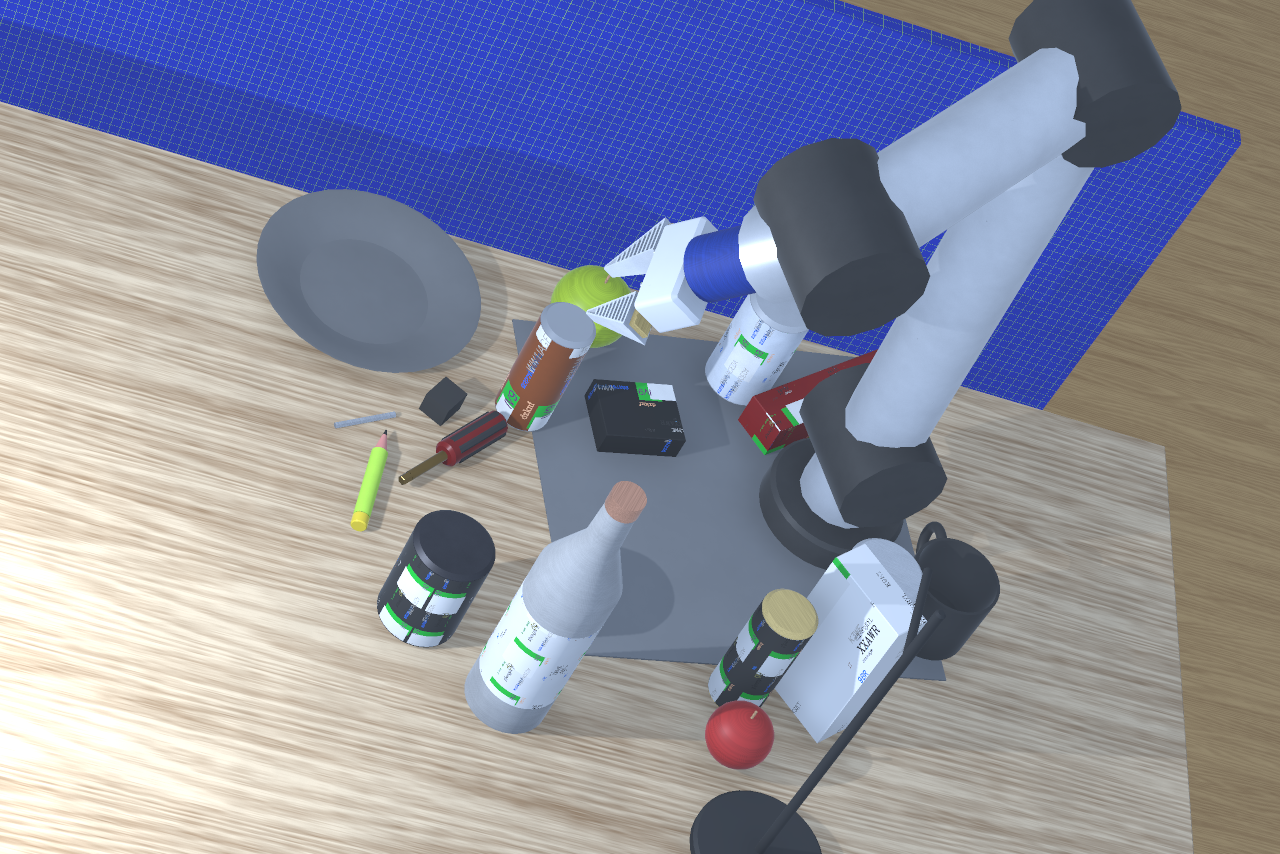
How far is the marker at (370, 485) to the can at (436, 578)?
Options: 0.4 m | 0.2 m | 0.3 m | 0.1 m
0.2 m

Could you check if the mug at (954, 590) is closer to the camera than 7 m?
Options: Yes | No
Yes

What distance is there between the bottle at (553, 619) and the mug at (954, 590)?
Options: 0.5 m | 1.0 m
0.5 m

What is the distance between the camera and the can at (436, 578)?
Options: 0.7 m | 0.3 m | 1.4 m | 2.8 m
2.8 m

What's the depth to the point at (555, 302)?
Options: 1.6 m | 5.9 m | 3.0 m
3.0 m

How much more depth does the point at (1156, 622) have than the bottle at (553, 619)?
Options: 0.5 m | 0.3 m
0.5 m

